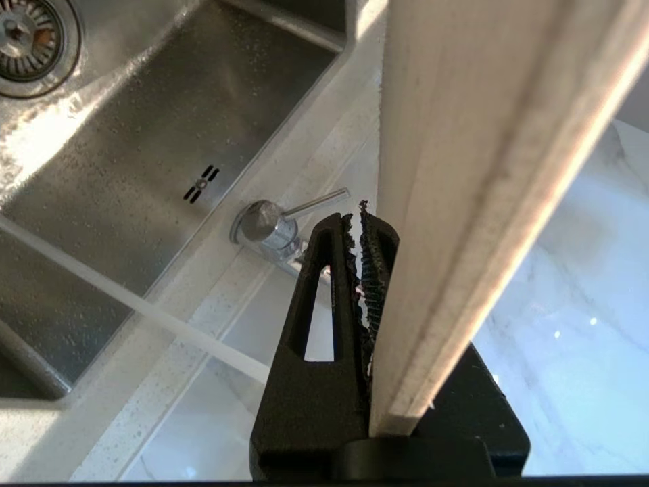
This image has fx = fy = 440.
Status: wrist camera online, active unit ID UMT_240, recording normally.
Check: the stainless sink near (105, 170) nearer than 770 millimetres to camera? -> yes
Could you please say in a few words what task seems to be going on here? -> Handling something at a kitchen sink
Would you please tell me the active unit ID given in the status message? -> Unit ID UMT_240
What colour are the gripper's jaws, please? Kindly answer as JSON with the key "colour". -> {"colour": "black"}
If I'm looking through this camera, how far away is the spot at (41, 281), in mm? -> Roughly 517 millimetres.
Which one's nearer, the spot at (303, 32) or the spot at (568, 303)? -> Pretty sure it's the spot at (568, 303).
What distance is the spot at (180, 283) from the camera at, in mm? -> Maybe 524 millimetres.
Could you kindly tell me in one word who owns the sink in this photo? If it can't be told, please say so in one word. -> Unknown
